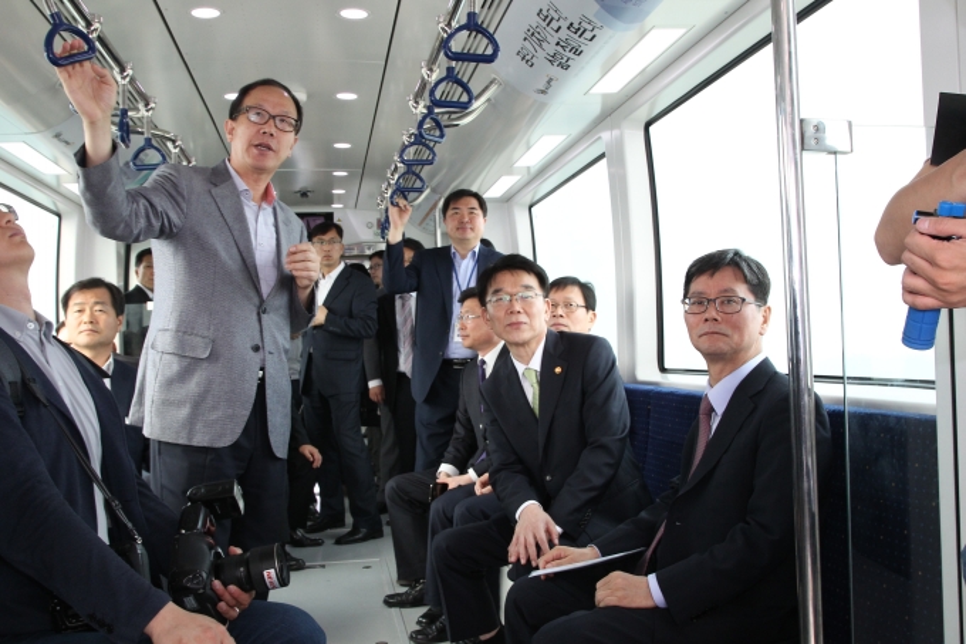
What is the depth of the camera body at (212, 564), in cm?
182.1
